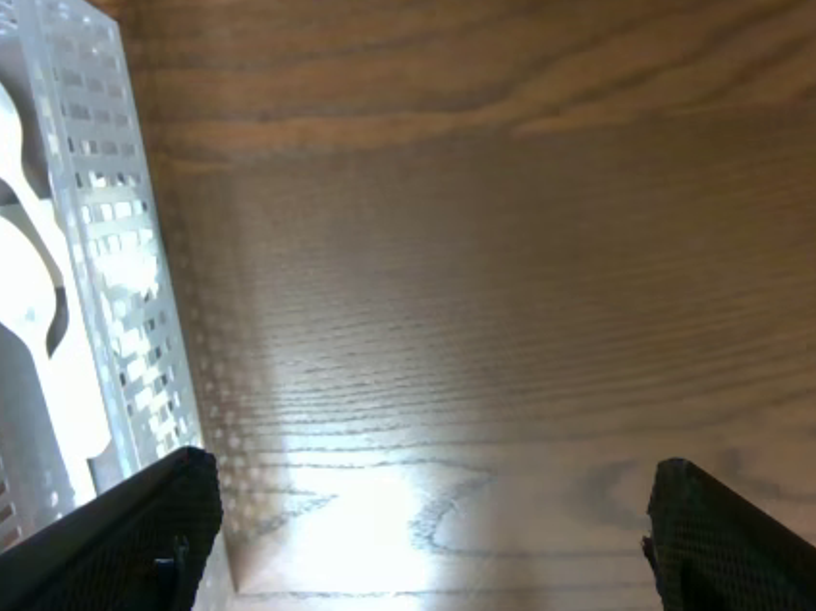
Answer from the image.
the white spoon @ x=4, y=259 offset from the fingertips along pointing direction (mm): 206
L/R offset from the fingertips to the white spoon @ x=4, y=259 (mm): 210 left
